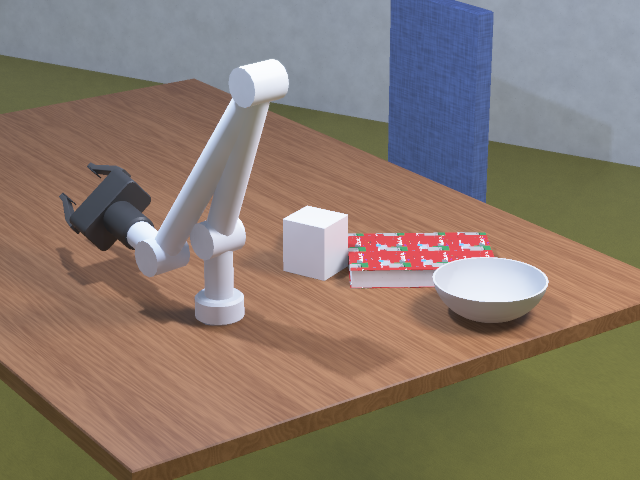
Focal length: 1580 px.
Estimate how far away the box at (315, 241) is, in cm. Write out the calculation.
Real span ≈ 10.8 cm
Opposite edges: (315, 208), (315, 278)
Span in pixels = 278 − 208 = 70 px
Distance = focal length × real span / span in pixels = 1580 × 10.8 / 70 = 243.8 cm
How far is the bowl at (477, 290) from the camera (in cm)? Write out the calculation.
Real span ≈ 16.2 cm
Opposite edges: (436, 290), (545, 290)
Span in pixels = 545 − 436 = 109 px
Distance = focal length × real span / span in pixels = 1580 × 16.2 / 109 = 234.8 cm
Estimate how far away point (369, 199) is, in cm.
269.5
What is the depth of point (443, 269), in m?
2.283
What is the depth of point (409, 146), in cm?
382.0
